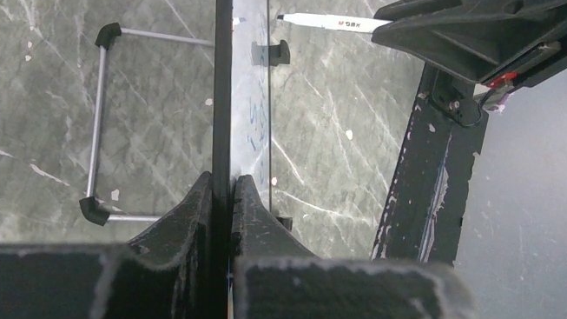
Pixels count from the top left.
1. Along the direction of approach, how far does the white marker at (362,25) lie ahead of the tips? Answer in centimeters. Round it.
14 centimeters in the pointing direction.
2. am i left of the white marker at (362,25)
yes
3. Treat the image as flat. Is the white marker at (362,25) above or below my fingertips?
The white marker at (362,25) appears above the fingertips in the image.
